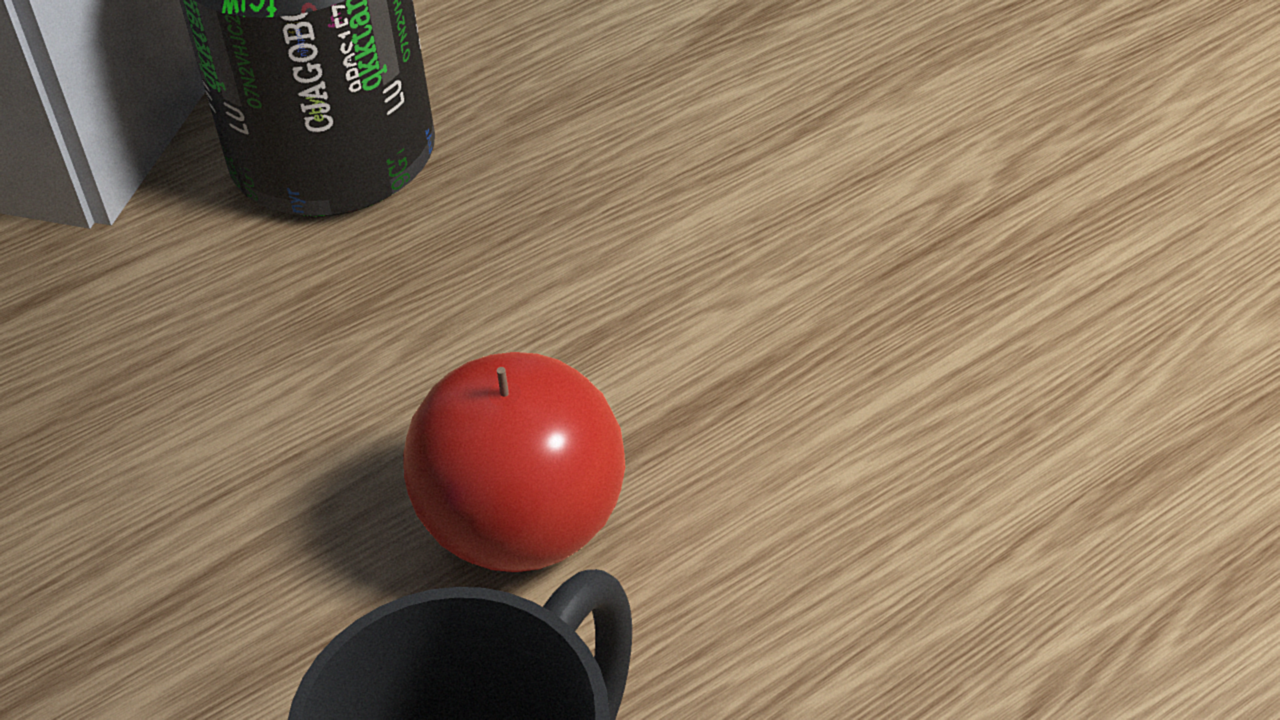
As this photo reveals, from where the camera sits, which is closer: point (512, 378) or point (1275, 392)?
point (512, 378)

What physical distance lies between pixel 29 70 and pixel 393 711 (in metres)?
0.30

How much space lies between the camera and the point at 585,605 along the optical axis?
41.6 cm

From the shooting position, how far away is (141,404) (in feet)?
1.94

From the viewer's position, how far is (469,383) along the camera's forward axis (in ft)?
1.67

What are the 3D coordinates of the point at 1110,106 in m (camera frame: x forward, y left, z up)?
(0.678, -0.186, 0.100)

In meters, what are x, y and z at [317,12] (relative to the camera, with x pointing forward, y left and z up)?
(0.581, 0.109, 0.118)

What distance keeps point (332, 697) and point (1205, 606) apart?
27.0 centimetres

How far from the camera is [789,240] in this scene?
0.63 meters

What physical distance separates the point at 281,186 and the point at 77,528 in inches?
5.97

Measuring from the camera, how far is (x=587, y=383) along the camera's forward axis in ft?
1.71

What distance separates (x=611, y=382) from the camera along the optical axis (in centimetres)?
59.0

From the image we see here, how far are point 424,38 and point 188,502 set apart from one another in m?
0.25

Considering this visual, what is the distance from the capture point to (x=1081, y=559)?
53.1 centimetres

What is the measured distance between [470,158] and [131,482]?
18.9cm

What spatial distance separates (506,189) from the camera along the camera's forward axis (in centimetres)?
65.9

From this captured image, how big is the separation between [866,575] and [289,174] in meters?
0.26

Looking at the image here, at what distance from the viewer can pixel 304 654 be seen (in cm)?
52.0

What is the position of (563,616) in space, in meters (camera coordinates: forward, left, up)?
(0.411, 0.018, -0.061)

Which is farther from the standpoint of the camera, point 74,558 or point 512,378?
point 74,558

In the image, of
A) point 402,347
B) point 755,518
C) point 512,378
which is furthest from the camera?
point 402,347

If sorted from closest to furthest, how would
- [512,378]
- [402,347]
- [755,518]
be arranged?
[512,378]
[755,518]
[402,347]

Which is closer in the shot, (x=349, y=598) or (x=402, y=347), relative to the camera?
(x=349, y=598)
